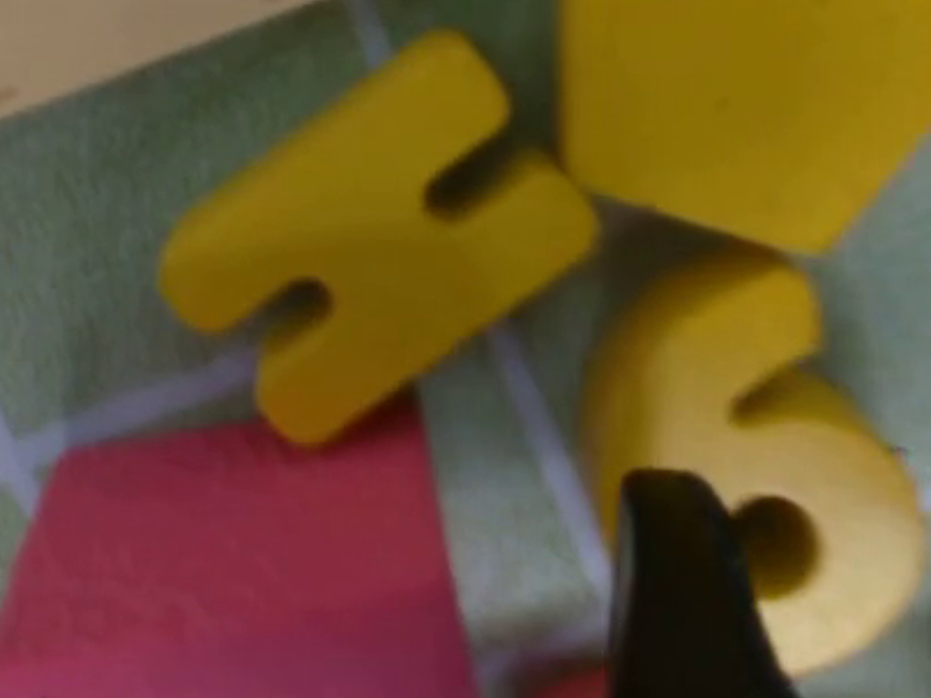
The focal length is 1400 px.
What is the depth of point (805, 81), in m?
0.118
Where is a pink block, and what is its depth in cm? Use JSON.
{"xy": [226, 597], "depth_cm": 10.7}
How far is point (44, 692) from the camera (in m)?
0.105
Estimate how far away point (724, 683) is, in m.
0.080
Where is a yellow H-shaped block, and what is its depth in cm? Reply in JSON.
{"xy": [339, 213], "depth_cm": 11.9}
